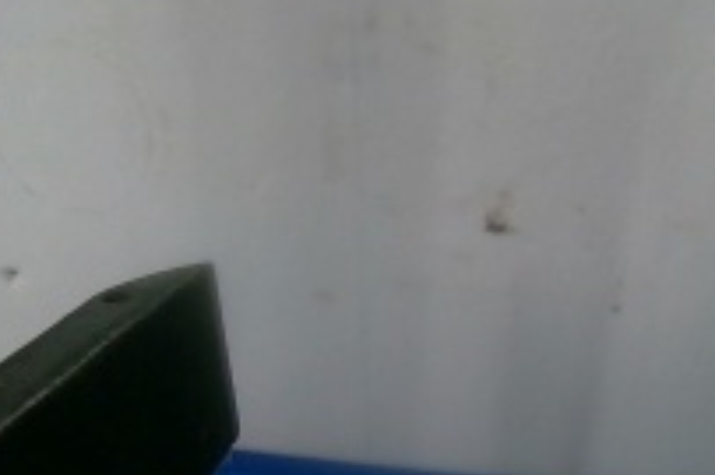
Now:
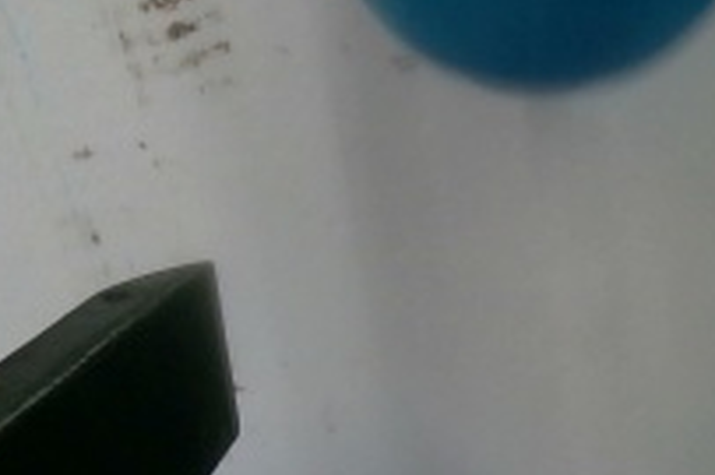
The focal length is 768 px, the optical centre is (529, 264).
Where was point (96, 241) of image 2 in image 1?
out of view
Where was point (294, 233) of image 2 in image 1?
[654, 29]
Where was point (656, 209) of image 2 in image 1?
out of view
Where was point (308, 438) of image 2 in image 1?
[580, 315]
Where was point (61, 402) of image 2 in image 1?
on the gripper
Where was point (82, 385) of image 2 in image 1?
on the gripper
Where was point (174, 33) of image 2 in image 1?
out of view
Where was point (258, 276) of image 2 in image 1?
[584, 79]
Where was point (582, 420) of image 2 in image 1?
out of view
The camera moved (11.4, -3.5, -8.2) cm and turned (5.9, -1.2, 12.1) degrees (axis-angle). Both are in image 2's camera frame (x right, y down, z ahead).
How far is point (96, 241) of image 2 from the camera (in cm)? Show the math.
Same point in image 1: out of view, so can't triangulate
Estimated depth: about 29.0 cm
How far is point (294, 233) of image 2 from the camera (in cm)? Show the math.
Same point in image 1: (654, 29)
Lens distortion: small
Corrected for the turn = (654, 29) rotated by (-5.9, 1.2, -12.1) degrees = (624, 90)
Shift in x = 624 - 294 = 330 px
Pixels from centre = 624 - 529 = 95 px
Depth = (focal length * move right - pixels from centre * move ahead) / shift = (768 * 11.4 - 95 * (-8.2)) / 330 = (8755.2 - (-779)) / 330 = 9534.2 / 330 = 28.9 cm
